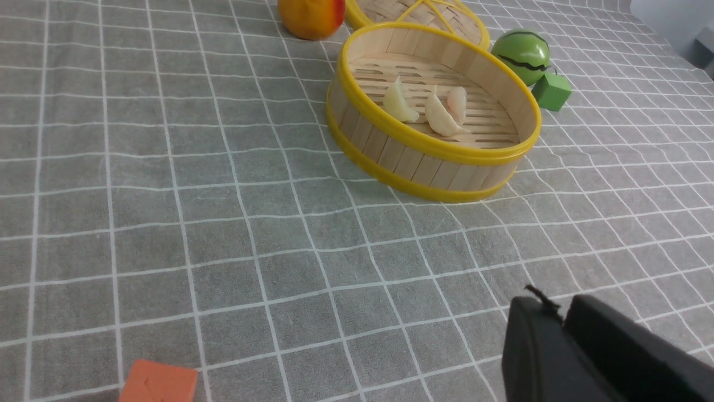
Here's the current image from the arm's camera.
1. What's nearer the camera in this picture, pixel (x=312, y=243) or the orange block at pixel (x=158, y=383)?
Going with the orange block at pixel (x=158, y=383).
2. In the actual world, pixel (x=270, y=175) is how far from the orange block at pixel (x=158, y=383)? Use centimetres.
Just about 22.4 cm.
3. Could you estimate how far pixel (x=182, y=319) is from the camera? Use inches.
I'd estimate 13.6 in.
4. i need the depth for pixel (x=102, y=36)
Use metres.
Maybe 0.530 m.
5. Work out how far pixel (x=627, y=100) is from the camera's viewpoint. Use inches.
Somewhere near 31.8 in.
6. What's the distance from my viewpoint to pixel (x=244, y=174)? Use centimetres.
I'd say 45.2 cm.
